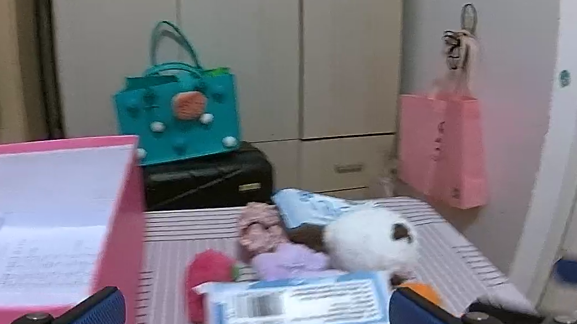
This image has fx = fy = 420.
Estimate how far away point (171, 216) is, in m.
0.498
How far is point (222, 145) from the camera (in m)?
1.051
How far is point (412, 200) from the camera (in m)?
0.549
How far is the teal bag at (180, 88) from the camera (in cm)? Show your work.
True size ≈ 29.9 cm
Edges: (113, 99), (234, 80)
Size in pixels = sqrt((234 - 113)^2 + (99 - 80)^2) = 122 px
Distance from the camera = focal length * true size / size in pixels = 420 * 29.9 / 122 = 102.9 cm
